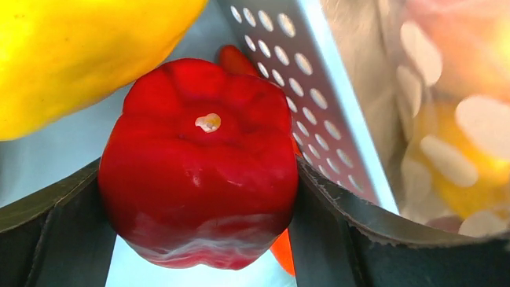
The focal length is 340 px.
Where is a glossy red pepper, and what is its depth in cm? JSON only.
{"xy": [198, 154], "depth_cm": 9.8}
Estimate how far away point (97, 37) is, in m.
0.11
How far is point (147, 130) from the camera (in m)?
0.10
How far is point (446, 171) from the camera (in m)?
0.18
